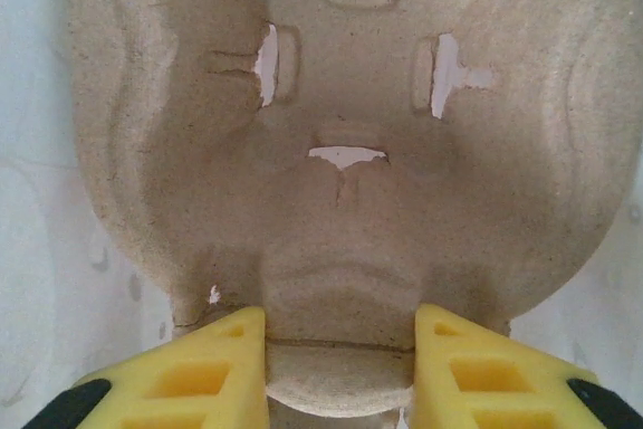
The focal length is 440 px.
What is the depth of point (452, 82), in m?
0.104
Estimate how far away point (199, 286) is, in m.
0.092
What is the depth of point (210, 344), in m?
0.074
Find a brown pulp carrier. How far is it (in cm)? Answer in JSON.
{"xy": [360, 82], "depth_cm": 10.9}
